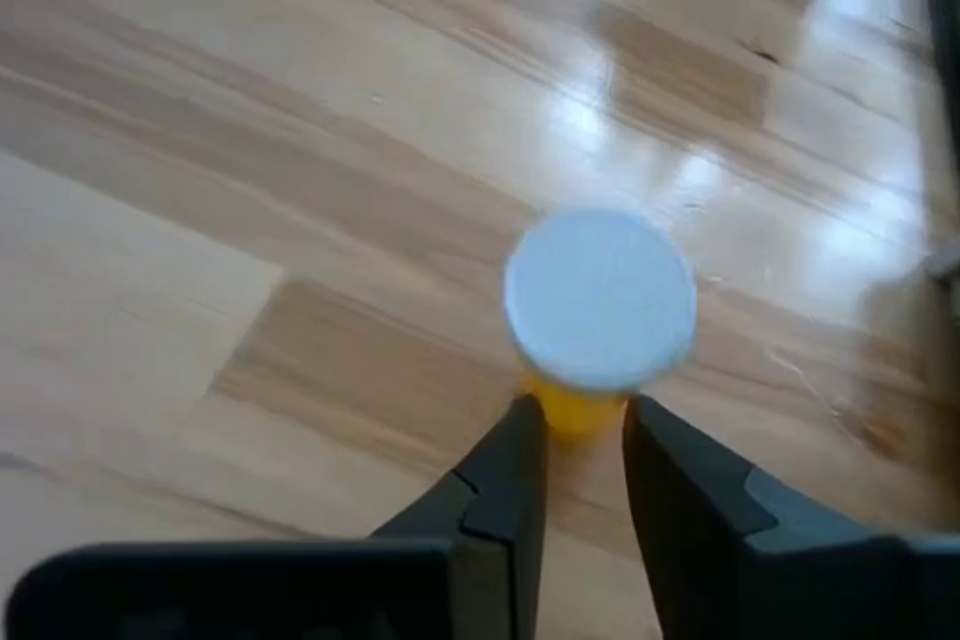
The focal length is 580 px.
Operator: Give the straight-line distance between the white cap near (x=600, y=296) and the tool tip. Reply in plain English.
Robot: From the end effector fingertips to the white cap near (x=600, y=296) it is 1.5 in.
